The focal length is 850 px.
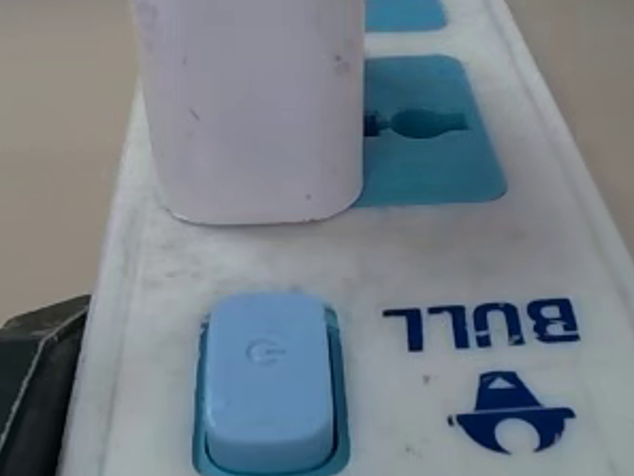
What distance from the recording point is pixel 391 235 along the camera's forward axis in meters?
0.088

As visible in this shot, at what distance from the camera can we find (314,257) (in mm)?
86

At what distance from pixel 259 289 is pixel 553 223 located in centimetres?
3.2

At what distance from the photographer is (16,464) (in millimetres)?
65

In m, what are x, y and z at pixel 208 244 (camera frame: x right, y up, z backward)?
(-0.011, -0.001, -0.087)

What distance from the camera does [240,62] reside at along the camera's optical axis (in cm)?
7.8

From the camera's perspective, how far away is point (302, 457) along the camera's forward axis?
0.068 metres

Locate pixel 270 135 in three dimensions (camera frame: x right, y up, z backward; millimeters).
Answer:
(-5, 10, -83)

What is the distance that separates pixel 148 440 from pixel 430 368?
0.026 m

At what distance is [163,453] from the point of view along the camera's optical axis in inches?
2.71

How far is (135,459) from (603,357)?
0.042m

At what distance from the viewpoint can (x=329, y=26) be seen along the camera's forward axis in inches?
3.05

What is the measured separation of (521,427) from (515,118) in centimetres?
4.7

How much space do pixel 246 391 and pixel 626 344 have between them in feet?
0.114

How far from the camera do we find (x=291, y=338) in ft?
0.243

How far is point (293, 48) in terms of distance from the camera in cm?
7.8

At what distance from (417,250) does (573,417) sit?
0.92 inches

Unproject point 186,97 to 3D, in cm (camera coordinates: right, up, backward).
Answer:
(-1.2, 1.3, -8.1)
